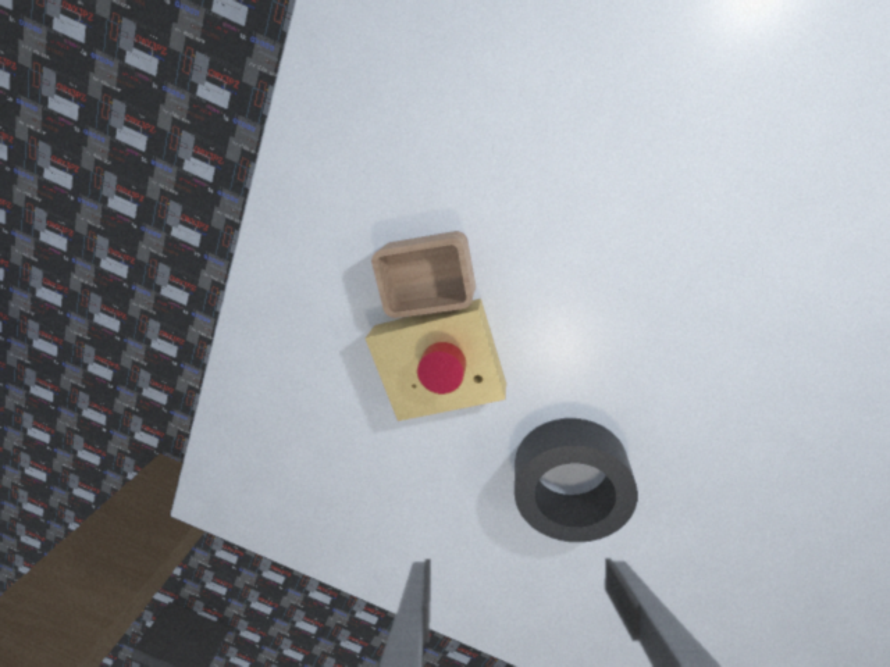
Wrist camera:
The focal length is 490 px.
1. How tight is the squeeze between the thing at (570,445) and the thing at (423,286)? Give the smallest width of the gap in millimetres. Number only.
153
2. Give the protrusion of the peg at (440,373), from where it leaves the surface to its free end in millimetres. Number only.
22
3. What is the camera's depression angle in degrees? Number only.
66
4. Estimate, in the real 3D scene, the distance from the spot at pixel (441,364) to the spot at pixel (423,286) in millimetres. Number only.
78
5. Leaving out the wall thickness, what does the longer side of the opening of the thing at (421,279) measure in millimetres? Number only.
71
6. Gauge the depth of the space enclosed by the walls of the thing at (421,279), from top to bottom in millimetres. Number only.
30
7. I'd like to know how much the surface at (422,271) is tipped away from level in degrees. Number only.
0
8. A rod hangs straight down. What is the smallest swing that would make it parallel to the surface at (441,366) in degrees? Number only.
90
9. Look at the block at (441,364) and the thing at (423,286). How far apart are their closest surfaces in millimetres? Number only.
5
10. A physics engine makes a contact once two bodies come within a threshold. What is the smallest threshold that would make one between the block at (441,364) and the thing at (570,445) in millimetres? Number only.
58
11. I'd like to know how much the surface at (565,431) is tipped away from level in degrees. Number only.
90
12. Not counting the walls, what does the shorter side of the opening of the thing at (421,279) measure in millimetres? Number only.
52
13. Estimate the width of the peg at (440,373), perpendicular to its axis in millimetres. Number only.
42
